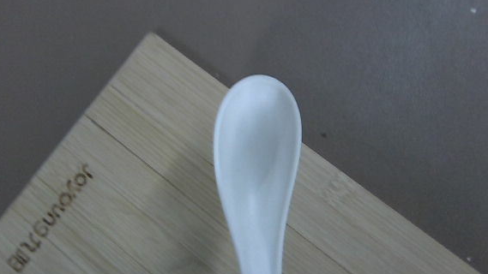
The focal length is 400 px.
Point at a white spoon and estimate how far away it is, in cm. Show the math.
Location: (258, 123)
Opposite edges: (219, 193), (291, 193)
Size in the image = 291 − 219 = 72 px
Physical size ≈ 2.9 cm
Depth = focal length × physical size / size in the image = 400 × 2.9 / 72 = 16.1 cm
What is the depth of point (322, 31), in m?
0.26
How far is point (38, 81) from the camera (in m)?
0.26
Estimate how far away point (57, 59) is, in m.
0.27
